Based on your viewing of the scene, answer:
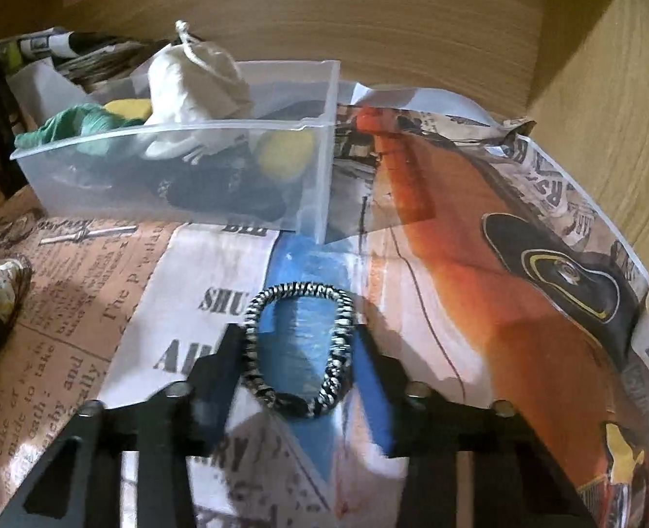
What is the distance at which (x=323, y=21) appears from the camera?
267 mm

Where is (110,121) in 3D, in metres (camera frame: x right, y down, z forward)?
(-0.147, -0.101, 0.152)

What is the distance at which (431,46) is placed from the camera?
26.9 cm

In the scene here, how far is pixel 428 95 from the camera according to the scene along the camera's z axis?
314mm

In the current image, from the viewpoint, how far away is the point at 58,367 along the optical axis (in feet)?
0.322

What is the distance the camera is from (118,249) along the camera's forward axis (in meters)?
0.159

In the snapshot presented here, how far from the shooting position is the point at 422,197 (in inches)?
8.62

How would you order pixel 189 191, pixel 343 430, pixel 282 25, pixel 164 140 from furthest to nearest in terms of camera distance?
pixel 282 25 → pixel 189 191 → pixel 164 140 → pixel 343 430

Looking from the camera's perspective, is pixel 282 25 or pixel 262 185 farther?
pixel 282 25

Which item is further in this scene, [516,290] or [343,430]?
[516,290]

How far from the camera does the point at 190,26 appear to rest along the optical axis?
273mm

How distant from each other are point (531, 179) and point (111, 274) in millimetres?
395

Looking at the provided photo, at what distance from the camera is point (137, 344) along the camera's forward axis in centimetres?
11.8

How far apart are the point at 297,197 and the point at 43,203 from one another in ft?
0.755

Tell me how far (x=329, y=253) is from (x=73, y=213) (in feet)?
0.680

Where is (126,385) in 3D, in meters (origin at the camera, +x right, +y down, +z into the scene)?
(-0.085, 0.054, 0.103)

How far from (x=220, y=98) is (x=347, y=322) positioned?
13.2 centimetres
